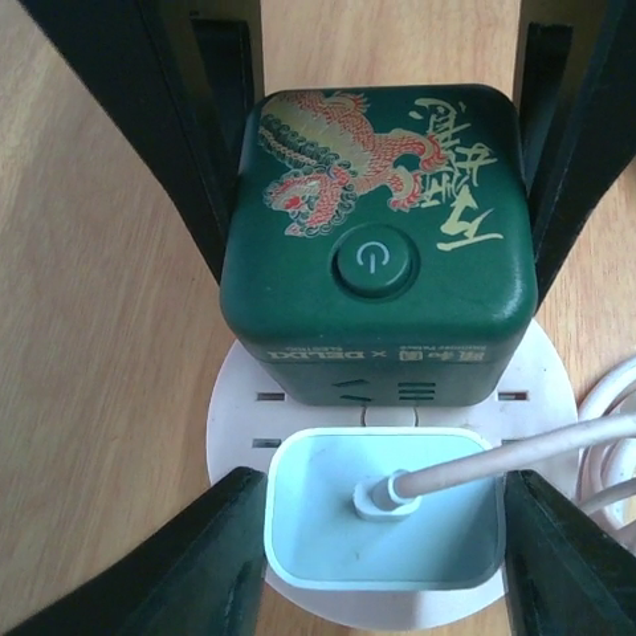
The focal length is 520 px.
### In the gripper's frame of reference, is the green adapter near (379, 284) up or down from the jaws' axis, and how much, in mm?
Up 39 mm.

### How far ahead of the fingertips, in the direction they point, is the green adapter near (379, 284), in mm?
Approximately 8 mm.

